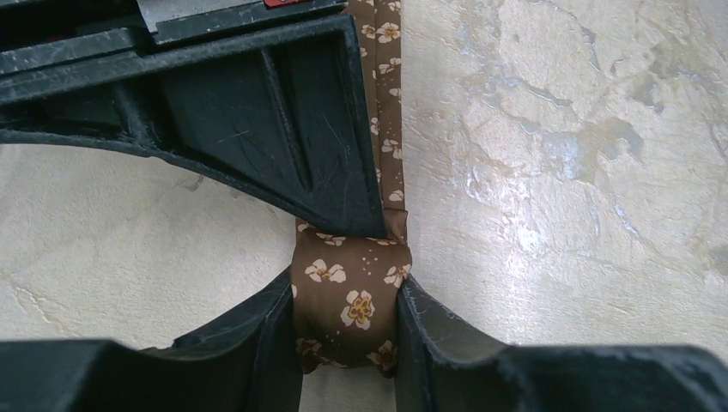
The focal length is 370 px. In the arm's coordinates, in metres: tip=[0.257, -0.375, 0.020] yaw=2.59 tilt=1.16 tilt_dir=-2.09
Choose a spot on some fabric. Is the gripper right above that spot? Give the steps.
Fabric: at (349, 270)
Going straight down, the gripper lands at: (350, 268)
Error right in the picture ≈ 0.005 m
Error up in the picture ≈ -0.005 m
Picture right, in the arm's axes = (cos(yaw), sin(yaw)) = (cos(2.59), sin(2.59)) = (-0.852, 0.524)
Picture up, in the arm's axes = (-sin(yaw), cos(yaw)) = (-0.524, -0.852)
Move = error right × picture right + error up × picture up = 0.005 × (-0.852, 0.524) + (-0.005) × (-0.524, -0.852) = (-0.002, 0.007) m
Target = tip + move = (0.257, -0.375) + (-0.002, 0.007) = (0.255, -0.368) m
Distance to move = √((-0.002)² + 0.007²) = 0.007 m
Lined up (within 0.02 m)? 0.007 < 0.02, so yes
